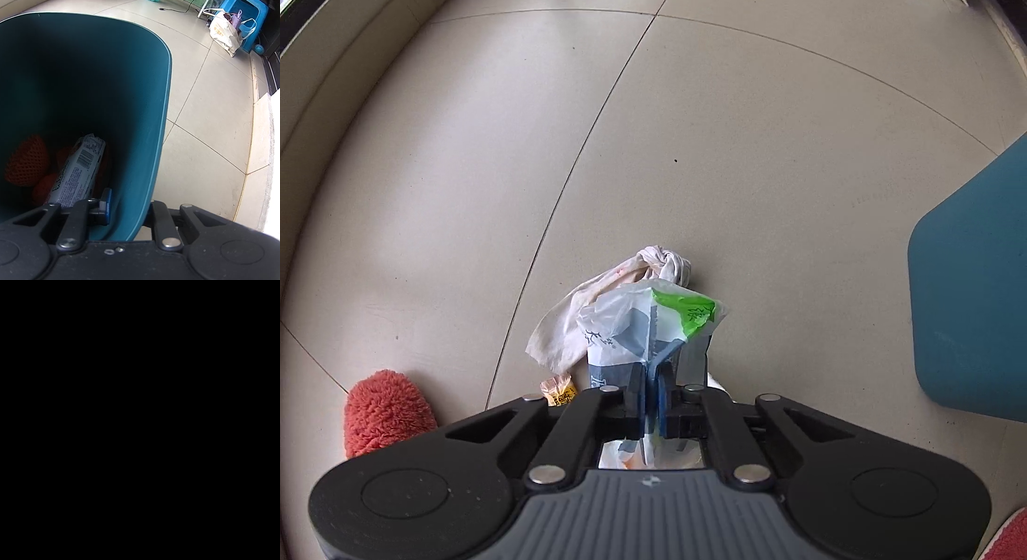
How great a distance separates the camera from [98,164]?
0.305m

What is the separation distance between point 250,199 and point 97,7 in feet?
3.576

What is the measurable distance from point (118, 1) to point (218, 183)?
1124mm

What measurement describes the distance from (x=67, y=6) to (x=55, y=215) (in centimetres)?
107.1

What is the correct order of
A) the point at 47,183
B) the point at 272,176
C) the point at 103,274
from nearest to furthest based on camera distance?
the point at 103,274, the point at 47,183, the point at 272,176

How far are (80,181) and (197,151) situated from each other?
312 mm

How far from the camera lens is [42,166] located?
0.296m

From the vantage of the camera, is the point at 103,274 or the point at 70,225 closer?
the point at 103,274

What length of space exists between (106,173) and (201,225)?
26.1cm

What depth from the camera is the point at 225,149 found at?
479 millimetres

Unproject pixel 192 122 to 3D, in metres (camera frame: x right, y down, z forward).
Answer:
(0.152, -0.051, 0.489)

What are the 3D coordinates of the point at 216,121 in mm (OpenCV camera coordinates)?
(246, -63, 521)

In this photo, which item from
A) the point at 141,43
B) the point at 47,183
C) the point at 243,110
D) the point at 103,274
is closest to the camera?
the point at 103,274

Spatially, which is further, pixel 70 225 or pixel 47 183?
pixel 47 183

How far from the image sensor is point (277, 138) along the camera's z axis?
16.25 inches

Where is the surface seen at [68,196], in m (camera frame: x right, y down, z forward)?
(-0.104, 0.083, 0.234)

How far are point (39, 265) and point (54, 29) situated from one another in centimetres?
22.6

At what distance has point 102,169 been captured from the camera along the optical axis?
1.019 feet

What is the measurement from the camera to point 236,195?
1.374ft

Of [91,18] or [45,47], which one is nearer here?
[91,18]

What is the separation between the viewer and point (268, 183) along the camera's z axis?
1.116 feet

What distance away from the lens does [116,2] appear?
2.745 ft

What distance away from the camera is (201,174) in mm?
420
